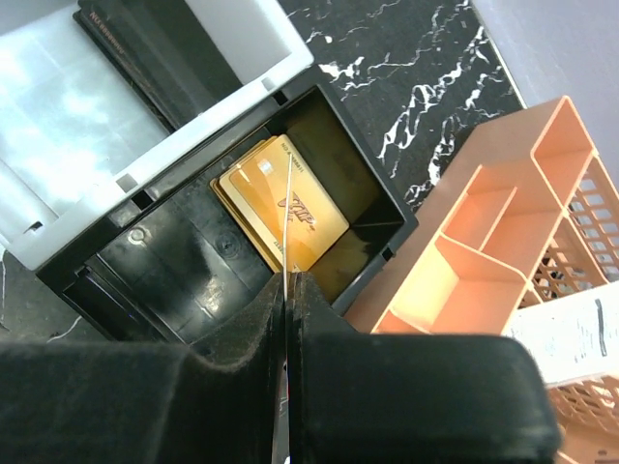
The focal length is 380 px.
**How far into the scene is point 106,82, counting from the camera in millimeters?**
About 229 millimeters.

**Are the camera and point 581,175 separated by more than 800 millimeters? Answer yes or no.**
no

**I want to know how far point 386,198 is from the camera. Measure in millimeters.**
Approximately 242 millimeters.

